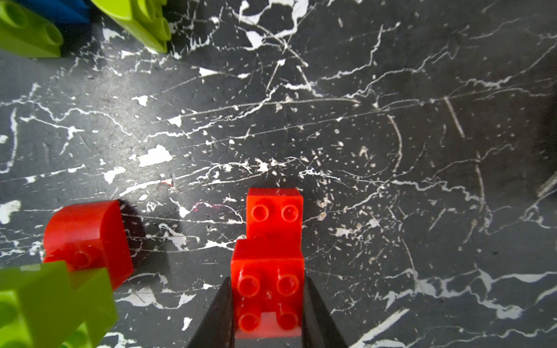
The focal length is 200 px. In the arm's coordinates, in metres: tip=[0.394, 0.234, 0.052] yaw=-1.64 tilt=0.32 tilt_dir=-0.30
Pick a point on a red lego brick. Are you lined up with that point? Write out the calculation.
Red lego brick: at (268, 289)
Going straight down, the gripper lands at: (271, 288)
Offset right in the image ≈ -0.002 m
Offset up in the image ≈ 0.009 m
Image right, in the arm's axes = (cos(yaw), sin(yaw)) = (cos(-1.64), sin(-1.64)) = (-0.069, -0.998)
Image up, in the arm's axes = (-sin(yaw), cos(yaw)) = (0.998, -0.069)
Move = offset right × image right + offset up × image up = -0.002 × (-0.069, -0.998) + 0.009 × (0.998, -0.069) = (0.009, 0.001) m
Target = tip + move = (0.394, 0.234) + (0.009, 0.001) = (0.403, 0.235) m
Length of the move = √(0.009² + 0.001²) = 0.009 m
Lined up (within 0.02 m)? 0.009 < 0.02, so yes
